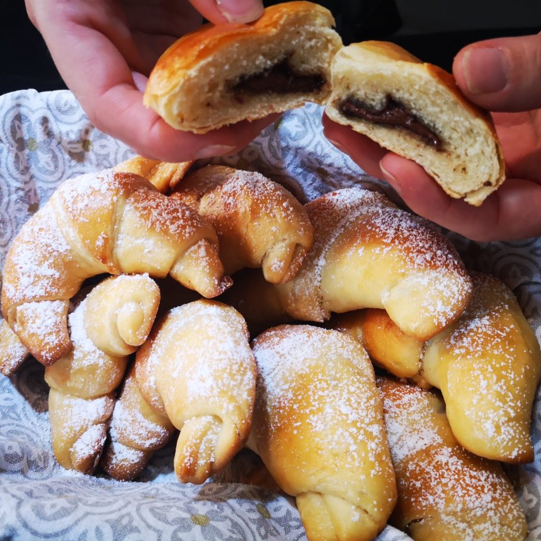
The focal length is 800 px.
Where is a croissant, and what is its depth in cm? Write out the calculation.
Position in the image: (370, 268)
Edge pixels: (232, 290), (465, 271)
Apparent size = √((465 - 232)² + (290 - 271)²) = 234 px
True size ≈ 9.1 cm
Distance = focal length × true size / apparent size = 800 × 9.1 / 234 = 31.1 cm
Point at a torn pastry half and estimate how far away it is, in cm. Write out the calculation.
Position in the image: (417, 116)
Edge pixels: (335, 55), (502, 181)
Apparent size = √((502 - 335)² + (181 - 55)²) = 209 px
True size ≈ 7.1 cm
Distance = focal length × true size / apparent size = 800 × 7.1 / 209 = 27.2 cm
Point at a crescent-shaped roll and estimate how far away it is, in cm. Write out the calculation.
Position in the image: (101, 248)
Edge pixels: (1, 293), (196, 213)
Apparent size = √((196 - 1)² + (293 - 213)²) = 211 px
True size ≈ 8.0 cm
Distance = focal length × true size / apparent size = 800 × 8.0 / 211 = 30.3 cm
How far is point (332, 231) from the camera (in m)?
0.326
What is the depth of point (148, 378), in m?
0.301
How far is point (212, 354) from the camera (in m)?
0.282
